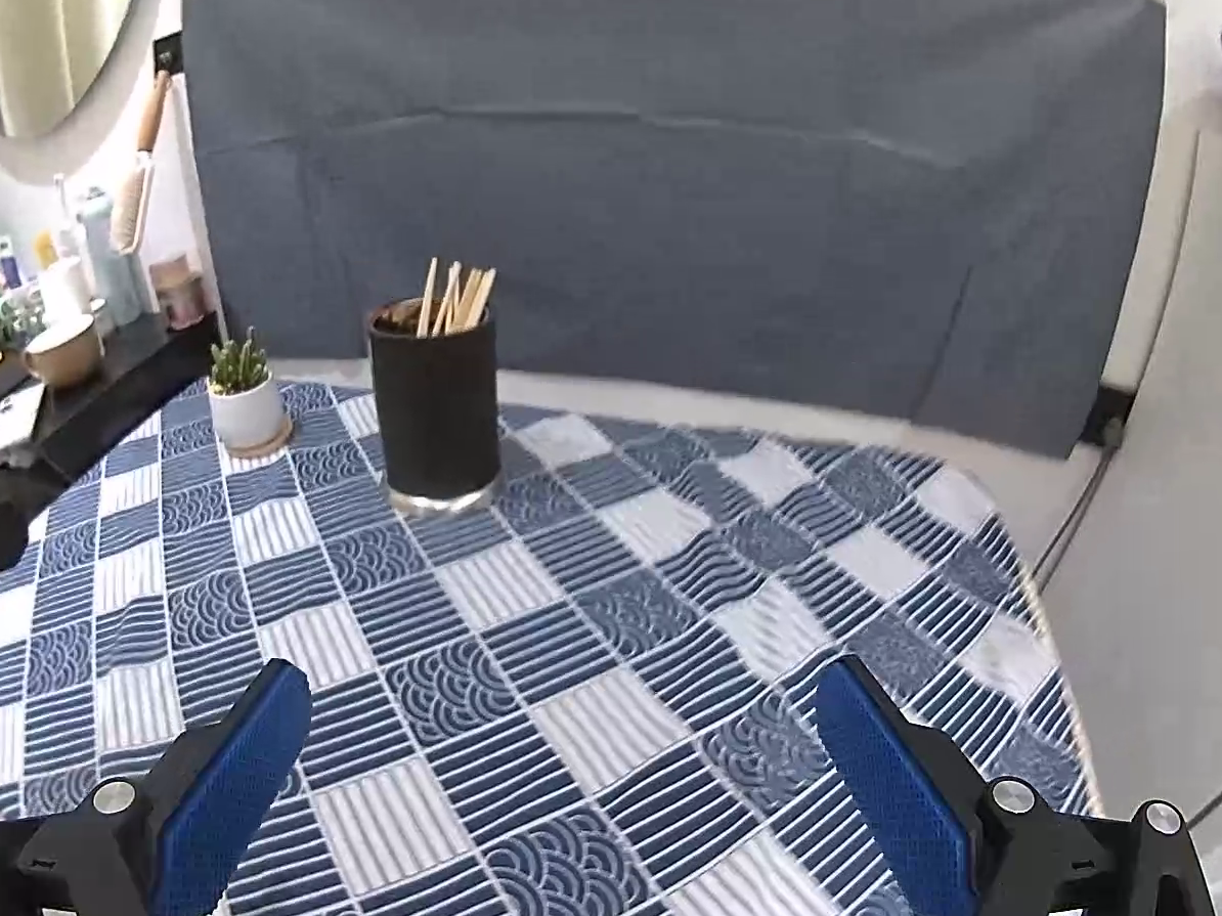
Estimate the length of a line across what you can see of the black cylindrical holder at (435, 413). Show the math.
Physical size: about 10.2 cm
Edge pixels: (376, 408), (497, 403)
Apparent size = sqrt((497 - 376)^2 + (408 - 403)^2) = 121 px
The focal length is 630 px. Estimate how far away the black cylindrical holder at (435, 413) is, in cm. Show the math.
Distance from the camera = focal length * physical size / apparent size = 630 * 10.2 / 121 = 53.1 cm
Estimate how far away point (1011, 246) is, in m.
0.506
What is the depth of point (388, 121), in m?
0.595
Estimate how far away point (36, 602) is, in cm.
42.4
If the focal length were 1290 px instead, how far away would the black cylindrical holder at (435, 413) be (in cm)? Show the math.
Distance from the camera = focal length * physical size / apparent size = 1290 * 10.2 / 121 = 108.7 cm
